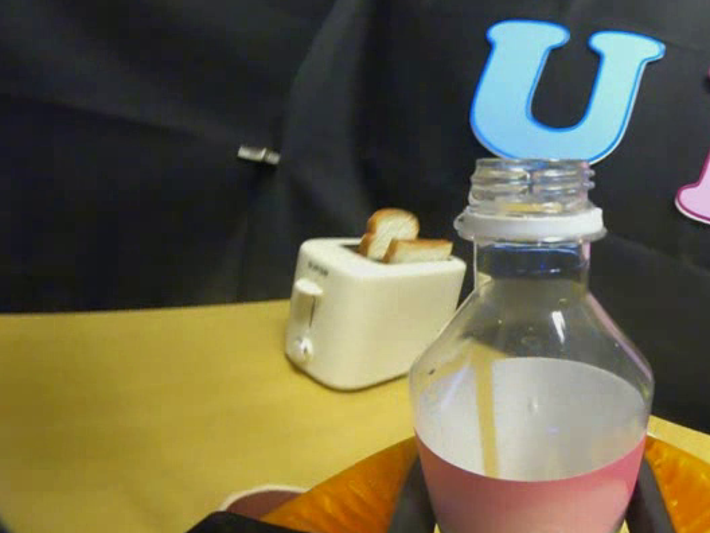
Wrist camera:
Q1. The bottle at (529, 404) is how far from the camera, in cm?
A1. 8.2 cm

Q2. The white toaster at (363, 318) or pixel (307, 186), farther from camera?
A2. Pixel (307, 186)

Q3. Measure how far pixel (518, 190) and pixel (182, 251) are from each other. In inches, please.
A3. 43.9 in

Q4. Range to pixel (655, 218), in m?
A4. 0.532 m

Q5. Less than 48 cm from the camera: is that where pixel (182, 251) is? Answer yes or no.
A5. No

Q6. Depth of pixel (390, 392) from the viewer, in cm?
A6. 51.5 cm

